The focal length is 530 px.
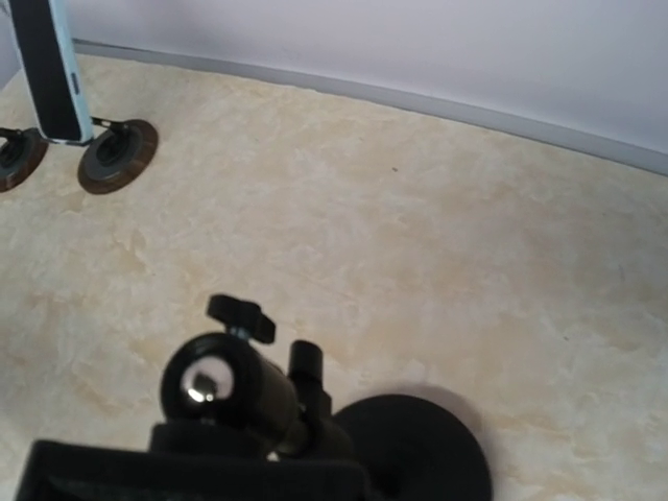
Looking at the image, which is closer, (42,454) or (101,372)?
(42,454)

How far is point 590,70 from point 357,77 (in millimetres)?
218

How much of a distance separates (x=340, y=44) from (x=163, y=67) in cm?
23.4

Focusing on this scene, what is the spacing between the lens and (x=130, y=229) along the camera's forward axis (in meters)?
0.456

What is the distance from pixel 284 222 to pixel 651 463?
11.76 inches

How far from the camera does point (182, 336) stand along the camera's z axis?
1.257ft

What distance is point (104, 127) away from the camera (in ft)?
1.811

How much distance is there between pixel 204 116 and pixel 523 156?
0.303 meters

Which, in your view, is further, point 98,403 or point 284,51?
point 284,51

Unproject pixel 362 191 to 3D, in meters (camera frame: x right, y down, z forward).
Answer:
(0.026, -0.045, 0.407)

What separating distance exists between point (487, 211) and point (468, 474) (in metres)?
0.181

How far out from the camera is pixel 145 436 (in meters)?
0.348

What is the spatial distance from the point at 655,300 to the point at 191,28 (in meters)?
0.519

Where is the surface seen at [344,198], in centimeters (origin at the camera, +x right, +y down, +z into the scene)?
(1.2, -4.0, 40.8)

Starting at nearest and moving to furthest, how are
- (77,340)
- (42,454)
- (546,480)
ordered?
(42,454), (546,480), (77,340)

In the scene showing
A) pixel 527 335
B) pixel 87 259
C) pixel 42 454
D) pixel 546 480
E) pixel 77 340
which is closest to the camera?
pixel 42 454

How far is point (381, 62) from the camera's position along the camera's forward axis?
0.457 metres

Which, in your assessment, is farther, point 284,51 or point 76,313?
point 284,51

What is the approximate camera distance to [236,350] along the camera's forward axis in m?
0.124

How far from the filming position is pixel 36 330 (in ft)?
1.401

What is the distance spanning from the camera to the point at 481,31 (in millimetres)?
372

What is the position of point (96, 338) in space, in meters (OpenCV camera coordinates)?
(-0.186, 0.071, 0.404)

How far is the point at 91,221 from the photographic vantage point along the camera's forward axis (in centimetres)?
47.7
